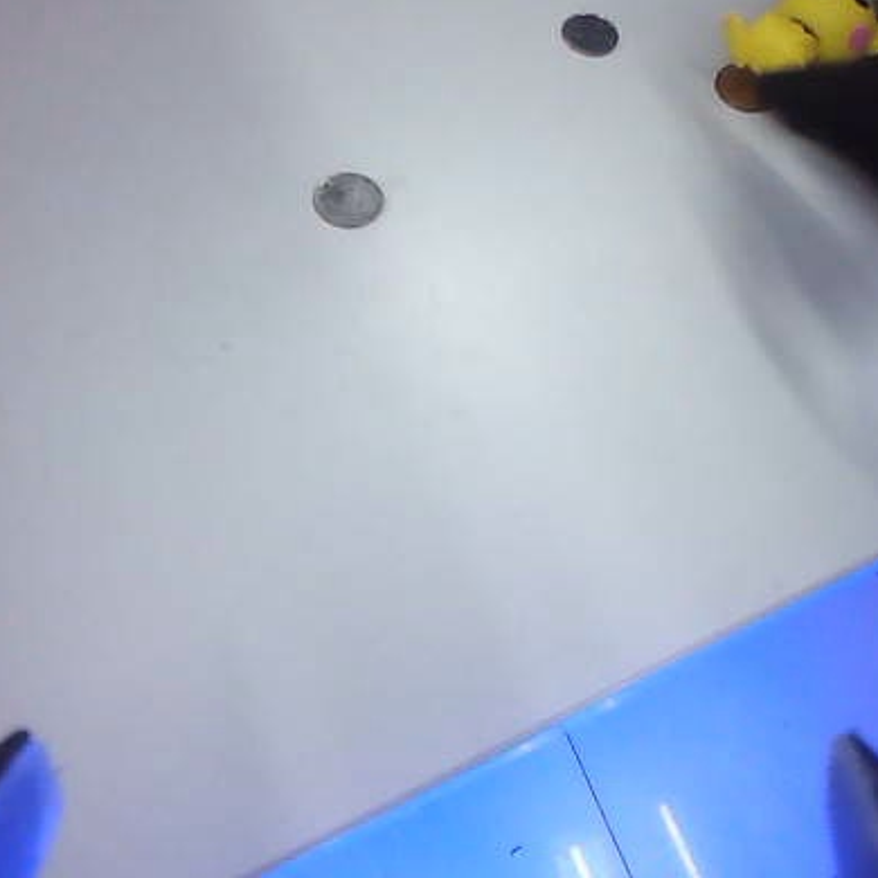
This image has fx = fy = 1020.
How much distance separates the camera from the brassy coin (inches)? Roughly is fine. Answer: Roughly 13 in
Range to the grey coins (inches)? Roughly is fine. Answer: Roughly 11 in
Could a parallel gripper set to 0.3 in close around the grey coins? Answer: No
Can you measure the doll at (800, 21) to the grey coins at (350, 203) (inches)? Roughly is fine. Answer: Roughly 6 in
